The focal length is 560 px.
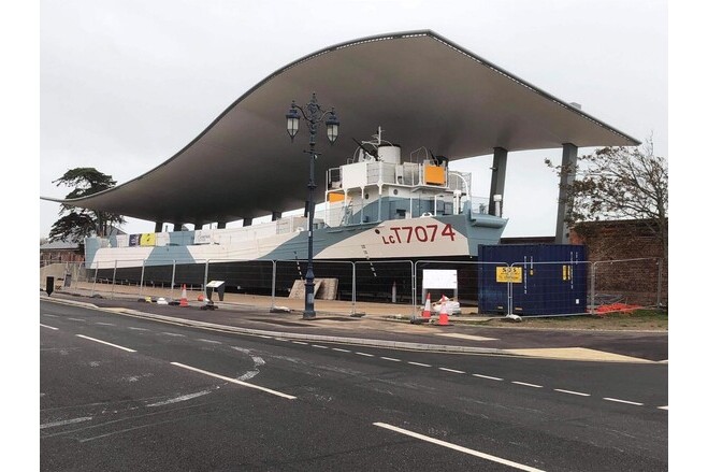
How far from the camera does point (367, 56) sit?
30.6 m

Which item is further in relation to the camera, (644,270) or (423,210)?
(423,210)

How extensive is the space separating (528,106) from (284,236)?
17.2m

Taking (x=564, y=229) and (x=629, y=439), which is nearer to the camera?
(x=629, y=439)

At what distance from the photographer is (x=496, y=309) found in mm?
21094

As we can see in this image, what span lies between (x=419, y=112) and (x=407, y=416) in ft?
106

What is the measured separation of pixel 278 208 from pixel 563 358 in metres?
62.6

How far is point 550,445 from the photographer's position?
5.61m

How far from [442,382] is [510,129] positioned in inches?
1219

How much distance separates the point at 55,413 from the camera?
6602mm

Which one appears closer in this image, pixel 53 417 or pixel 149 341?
pixel 53 417

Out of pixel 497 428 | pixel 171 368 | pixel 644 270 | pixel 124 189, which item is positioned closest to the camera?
pixel 497 428

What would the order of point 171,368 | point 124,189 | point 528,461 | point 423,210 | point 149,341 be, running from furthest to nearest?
point 124,189 → point 423,210 → point 149,341 → point 171,368 → point 528,461

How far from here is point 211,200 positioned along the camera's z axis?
65.8 meters

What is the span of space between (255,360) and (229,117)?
32526mm

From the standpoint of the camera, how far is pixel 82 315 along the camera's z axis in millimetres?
20750

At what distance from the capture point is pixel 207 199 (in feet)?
214

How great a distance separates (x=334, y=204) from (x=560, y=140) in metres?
15.9

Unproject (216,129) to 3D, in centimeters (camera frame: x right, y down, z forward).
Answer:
(-1054, -815, 4300)

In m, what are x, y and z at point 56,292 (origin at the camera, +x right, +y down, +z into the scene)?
(-19.67, 3.76, 37.09)

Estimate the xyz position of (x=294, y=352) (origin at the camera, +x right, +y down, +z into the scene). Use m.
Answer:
(-1.27, 2.49, 12.06)

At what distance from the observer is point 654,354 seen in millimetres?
12859

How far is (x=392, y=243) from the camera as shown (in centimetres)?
2962
